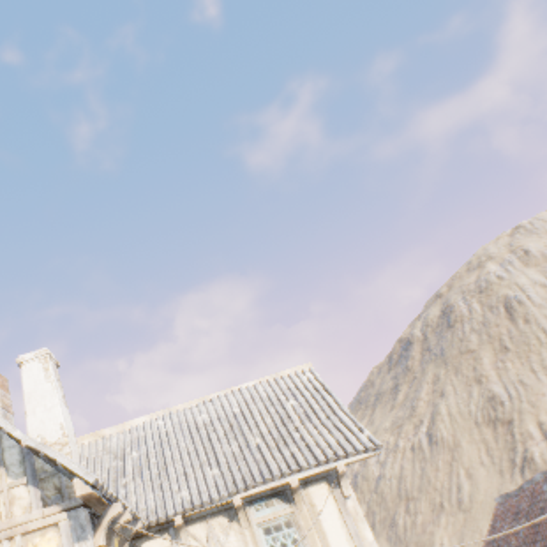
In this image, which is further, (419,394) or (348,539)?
(419,394)

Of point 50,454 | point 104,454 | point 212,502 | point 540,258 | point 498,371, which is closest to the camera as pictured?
point 50,454

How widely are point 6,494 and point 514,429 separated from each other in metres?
62.3

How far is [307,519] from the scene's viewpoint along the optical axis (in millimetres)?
10929

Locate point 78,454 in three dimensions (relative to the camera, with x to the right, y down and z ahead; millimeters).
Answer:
(-4875, 4584, 13073)

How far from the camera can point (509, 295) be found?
83.5m

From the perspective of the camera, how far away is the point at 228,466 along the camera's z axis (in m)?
11.6

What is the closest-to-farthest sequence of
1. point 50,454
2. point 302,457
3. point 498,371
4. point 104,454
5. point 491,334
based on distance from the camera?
point 50,454 < point 302,457 < point 104,454 < point 498,371 < point 491,334

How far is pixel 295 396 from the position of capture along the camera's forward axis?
1366cm

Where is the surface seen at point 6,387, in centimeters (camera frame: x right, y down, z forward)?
(-514, 223, 991)

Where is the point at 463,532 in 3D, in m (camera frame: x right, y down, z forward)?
(17.03, 24.52, 55.03)

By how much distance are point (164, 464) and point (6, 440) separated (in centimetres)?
441

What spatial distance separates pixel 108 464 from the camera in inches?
489

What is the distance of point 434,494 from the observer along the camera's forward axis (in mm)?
62399

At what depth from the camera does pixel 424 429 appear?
74403 mm

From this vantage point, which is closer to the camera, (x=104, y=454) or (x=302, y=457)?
(x=302, y=457)

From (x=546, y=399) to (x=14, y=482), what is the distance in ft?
210

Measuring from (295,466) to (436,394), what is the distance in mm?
72112

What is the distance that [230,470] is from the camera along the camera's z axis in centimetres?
1144

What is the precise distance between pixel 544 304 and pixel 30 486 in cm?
7805

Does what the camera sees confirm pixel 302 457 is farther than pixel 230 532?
Yes

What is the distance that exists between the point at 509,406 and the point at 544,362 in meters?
6.56

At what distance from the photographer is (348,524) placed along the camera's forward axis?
35.7 ft
